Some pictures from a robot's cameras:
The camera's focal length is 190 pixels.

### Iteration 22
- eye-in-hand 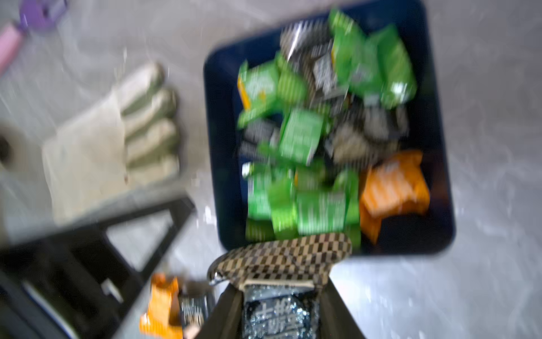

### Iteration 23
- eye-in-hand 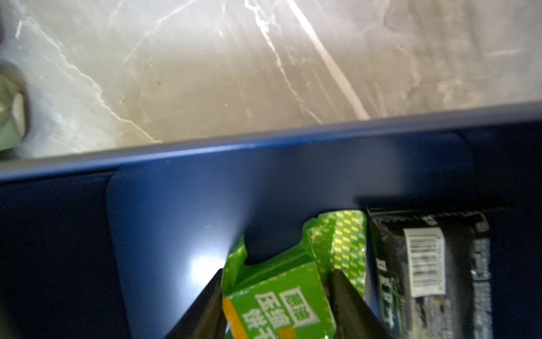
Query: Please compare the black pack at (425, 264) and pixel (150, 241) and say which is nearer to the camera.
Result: The black pack at (425, 264)
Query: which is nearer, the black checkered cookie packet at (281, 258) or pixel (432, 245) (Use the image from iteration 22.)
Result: The black checkered cookie packet at (281, 258)
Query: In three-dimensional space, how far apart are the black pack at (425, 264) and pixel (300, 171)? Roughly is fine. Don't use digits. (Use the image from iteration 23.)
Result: Six centimetres
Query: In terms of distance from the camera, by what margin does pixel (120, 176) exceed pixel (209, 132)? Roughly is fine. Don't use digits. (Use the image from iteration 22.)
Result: Nine centimetres
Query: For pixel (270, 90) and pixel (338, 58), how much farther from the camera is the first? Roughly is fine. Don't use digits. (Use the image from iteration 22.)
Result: Four centimetres
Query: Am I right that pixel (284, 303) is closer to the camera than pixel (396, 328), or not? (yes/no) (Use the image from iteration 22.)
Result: Yes
